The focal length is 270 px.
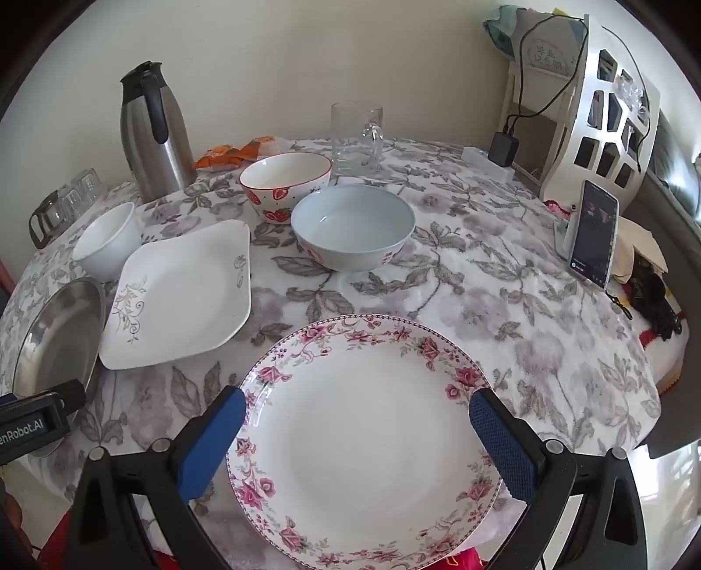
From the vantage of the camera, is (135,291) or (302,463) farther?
(135,291)

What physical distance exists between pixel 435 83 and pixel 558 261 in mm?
508

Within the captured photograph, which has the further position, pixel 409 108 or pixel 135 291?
pixel 409 108

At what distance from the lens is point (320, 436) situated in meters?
0.17

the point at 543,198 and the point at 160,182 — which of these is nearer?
the point at 160,182

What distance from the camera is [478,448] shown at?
0.15m

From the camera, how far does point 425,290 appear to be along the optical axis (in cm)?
25.2

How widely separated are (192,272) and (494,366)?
0.31 metres

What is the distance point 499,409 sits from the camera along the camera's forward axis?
0.08 meters

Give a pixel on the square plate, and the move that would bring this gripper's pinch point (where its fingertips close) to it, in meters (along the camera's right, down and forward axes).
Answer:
(184, 293), offset (-0.176, -0.052, 0.105)

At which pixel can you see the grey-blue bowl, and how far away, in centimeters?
(355, 228), 26.7 centimeters

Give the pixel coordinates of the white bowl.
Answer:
(109,241)

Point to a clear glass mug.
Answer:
[357, 136]

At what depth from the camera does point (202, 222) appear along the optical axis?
12.49 inches

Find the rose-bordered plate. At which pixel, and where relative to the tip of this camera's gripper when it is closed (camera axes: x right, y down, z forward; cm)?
(363, 438), offset (0.4, 5.1, 3.8)

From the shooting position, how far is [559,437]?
0.16 meters

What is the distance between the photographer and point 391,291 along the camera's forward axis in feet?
0.82

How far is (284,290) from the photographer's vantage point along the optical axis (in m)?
0.24

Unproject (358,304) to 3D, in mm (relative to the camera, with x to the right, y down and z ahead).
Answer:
(2, -4, 239)

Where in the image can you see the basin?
[57, 337]

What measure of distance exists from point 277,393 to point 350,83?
2.064 ft

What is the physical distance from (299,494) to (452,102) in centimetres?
77.6

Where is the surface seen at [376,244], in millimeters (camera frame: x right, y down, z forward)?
(20, -63, 257)
